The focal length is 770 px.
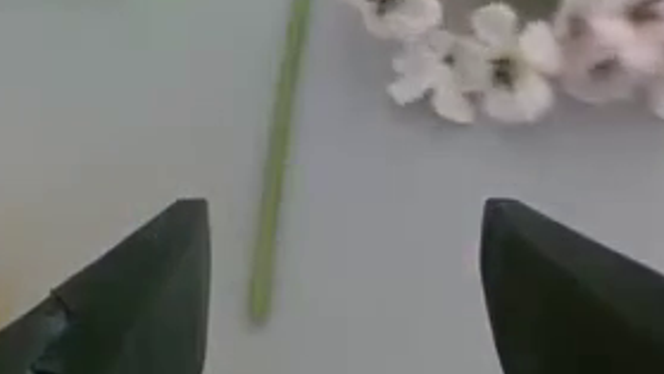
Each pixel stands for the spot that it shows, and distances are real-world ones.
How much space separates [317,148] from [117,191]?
6.7 cm

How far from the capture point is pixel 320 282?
0.232 m

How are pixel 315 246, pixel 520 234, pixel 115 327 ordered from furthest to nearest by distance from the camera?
pixel 315 246, pixel 520 234, pixel 115 327

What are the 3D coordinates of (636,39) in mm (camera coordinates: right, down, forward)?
(89, -44, 228)

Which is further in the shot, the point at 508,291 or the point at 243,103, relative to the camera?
the point at 243,103

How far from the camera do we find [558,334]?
0.283 feet

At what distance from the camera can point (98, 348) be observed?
65mm

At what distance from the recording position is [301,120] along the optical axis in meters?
0.261

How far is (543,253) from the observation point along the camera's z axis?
90 mm

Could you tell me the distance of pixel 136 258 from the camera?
84 millimetres

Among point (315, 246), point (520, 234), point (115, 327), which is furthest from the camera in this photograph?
point (315, 246)

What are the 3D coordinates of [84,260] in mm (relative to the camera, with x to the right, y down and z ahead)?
(-77, 22, 235)

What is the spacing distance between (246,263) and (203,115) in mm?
58

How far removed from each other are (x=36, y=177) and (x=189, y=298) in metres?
0.179

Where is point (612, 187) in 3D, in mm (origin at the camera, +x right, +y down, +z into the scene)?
(87, -1, 247)

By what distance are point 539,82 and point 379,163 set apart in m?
0.056

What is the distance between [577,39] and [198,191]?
127 mm

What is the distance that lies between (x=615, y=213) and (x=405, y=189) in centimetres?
6.3

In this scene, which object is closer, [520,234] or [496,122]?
[520,234]

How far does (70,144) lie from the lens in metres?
0.257

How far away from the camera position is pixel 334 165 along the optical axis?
0.826ft

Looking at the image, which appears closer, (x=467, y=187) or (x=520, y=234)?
(x=520, y=234)

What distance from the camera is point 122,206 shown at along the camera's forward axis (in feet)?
0.803
